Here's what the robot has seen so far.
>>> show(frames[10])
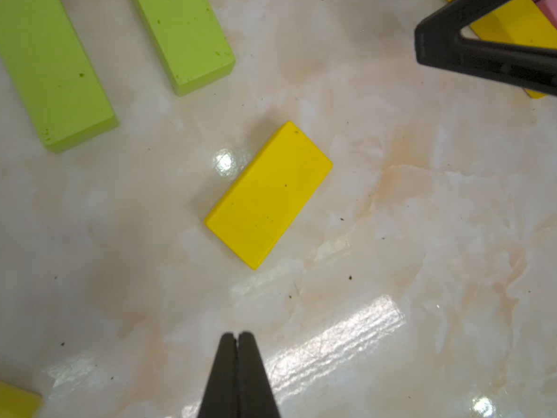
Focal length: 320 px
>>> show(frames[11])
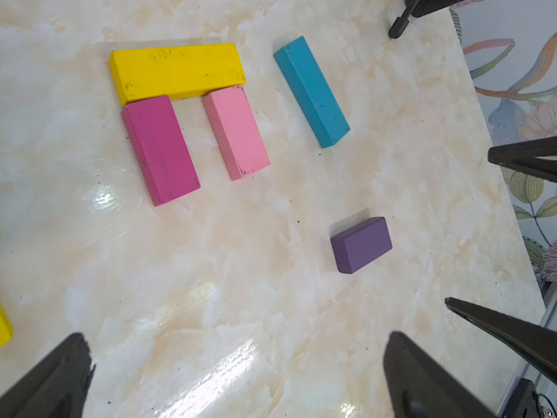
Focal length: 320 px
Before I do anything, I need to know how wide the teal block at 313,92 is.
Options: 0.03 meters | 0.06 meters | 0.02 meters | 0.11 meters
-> 0.03 meters
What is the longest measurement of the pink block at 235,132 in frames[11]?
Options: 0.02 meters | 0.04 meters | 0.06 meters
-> 0.06 meters
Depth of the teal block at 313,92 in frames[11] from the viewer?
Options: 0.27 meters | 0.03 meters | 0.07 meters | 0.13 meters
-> 0.27 meters
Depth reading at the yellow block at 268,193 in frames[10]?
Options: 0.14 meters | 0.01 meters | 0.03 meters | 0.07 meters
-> 0.14 meters
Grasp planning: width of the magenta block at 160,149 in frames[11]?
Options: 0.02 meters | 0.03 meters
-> 0.03 meters
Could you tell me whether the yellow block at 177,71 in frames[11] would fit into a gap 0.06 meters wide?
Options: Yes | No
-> Yes
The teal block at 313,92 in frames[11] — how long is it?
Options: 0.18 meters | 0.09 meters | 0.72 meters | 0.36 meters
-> 0.09 meters
